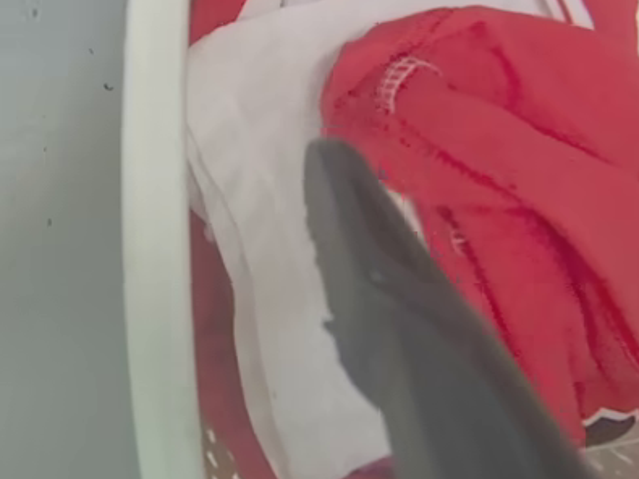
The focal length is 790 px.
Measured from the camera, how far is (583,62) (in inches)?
10.18

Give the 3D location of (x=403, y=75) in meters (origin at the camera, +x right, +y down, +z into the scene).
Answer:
(0.024, -0.048, 0.235)

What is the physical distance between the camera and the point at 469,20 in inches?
9.60

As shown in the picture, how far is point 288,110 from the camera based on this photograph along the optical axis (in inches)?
8.85

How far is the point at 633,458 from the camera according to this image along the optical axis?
325 millimetres

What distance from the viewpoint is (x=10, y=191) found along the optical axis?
0.306m

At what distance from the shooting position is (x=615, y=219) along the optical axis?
250mm

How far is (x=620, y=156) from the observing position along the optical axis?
263 millimetres

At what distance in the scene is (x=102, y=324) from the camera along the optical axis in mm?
315

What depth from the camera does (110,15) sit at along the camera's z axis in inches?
12.65

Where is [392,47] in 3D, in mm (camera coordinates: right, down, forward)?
(21, -56, 235)
